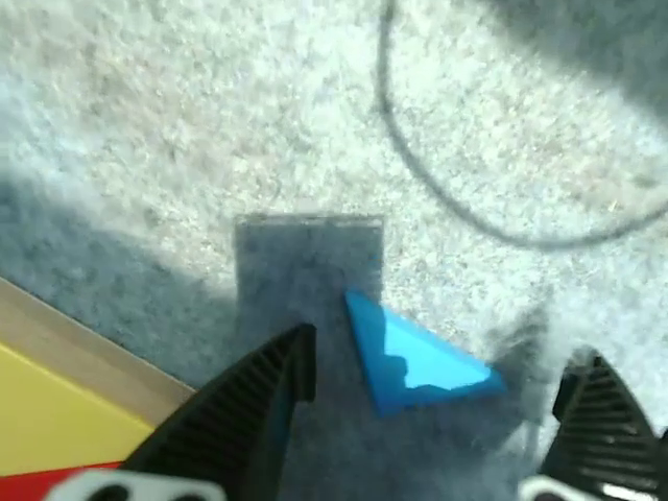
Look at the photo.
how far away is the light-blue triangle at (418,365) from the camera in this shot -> 12.5cm.
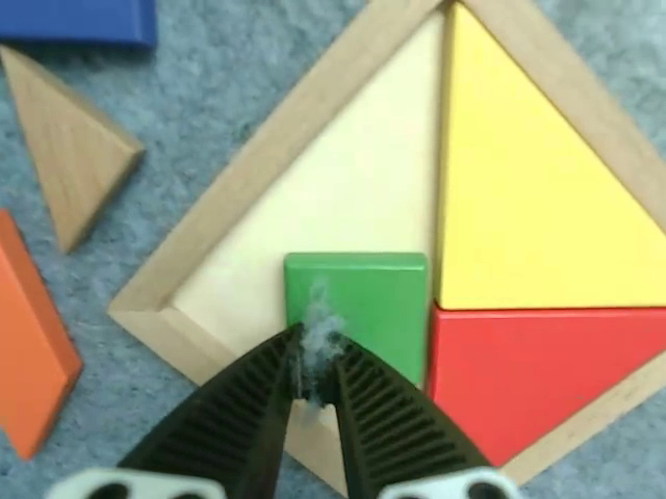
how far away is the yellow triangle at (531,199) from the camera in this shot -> 10.8cm.
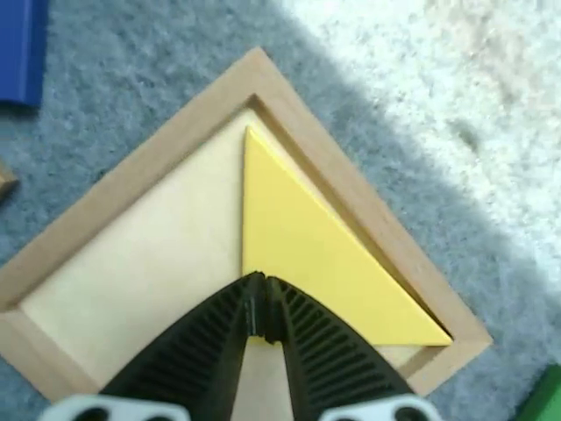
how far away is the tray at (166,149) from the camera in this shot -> 11.6cm.
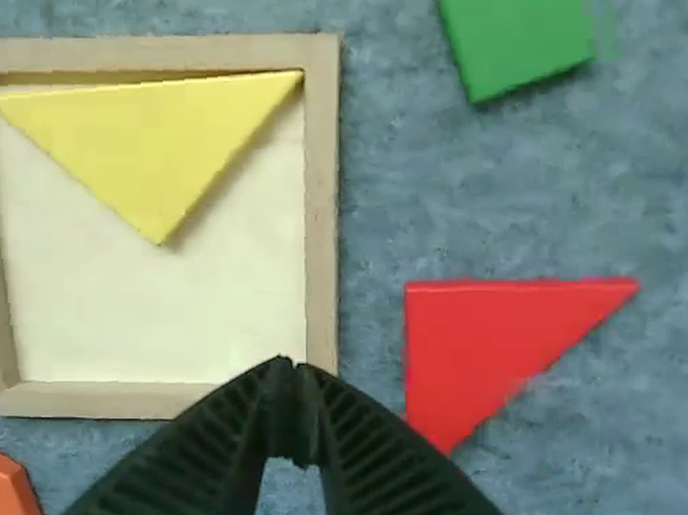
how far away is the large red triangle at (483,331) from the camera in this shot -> 18.7cm.
